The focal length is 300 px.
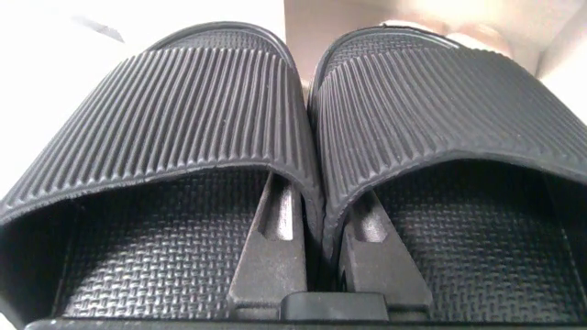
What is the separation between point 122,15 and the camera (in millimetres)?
431

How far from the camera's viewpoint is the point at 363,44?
0.141 meters
